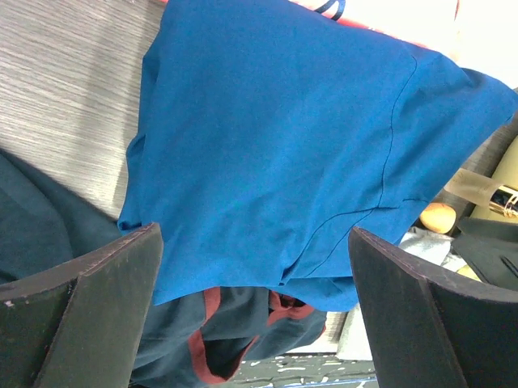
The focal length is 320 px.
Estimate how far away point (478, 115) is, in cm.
29.1
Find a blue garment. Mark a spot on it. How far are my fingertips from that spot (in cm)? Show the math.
Where the fingertips would meet: pixel (254, 231), depth ~ 14.9 cm
Blue garment: pixel (294, 127), depth ~ 21.7 cm
Ahead = object depth - fingertip depth = 21.7 - 14.9 = 6.8 cm
Right of the fingertips ~ 2.6 cm
Down from the fingertips ~ -6.4 cm
Total distance = sqrt(ahead**2 + right**2 + down**2) = sqrt(6.8**2 + 2.6**2 + (-6.4)**2) = 9.7 cm
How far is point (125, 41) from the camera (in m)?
0.243
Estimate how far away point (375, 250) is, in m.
0.115
